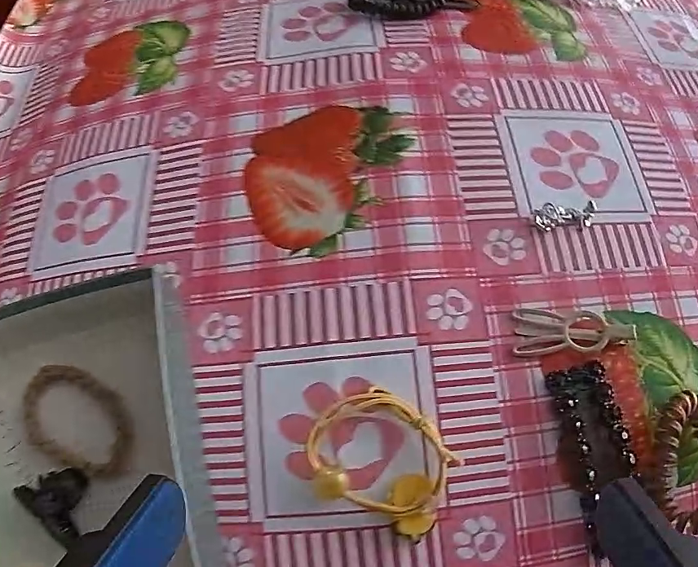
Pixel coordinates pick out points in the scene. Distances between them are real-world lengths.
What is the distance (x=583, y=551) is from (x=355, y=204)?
0.181 metres

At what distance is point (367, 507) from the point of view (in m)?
0.177

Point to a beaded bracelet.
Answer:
(79,419)

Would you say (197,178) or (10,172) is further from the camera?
(10,172)

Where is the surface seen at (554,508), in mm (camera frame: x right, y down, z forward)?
(80, 88, 172)

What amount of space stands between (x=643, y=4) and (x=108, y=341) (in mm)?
422

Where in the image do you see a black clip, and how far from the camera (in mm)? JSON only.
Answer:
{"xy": [50, 497], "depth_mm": 167}

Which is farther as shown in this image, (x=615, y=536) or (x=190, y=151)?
(x=190, y=151)

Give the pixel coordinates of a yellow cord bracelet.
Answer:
[375, 459]

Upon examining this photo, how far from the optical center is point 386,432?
18.9 centimetres

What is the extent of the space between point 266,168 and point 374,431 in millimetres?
137

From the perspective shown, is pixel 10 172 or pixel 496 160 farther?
pixel 10 172

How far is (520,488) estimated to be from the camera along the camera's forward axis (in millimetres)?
177

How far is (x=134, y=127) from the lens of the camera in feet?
0.868

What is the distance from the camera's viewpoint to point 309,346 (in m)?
0.205

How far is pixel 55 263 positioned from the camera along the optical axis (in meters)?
0.233

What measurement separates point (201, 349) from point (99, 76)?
21.5 centimetres

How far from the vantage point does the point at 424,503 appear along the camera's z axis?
0.174m

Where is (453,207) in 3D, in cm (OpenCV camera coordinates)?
(4.8, -3.6, 22.8)

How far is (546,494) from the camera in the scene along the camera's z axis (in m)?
0.174
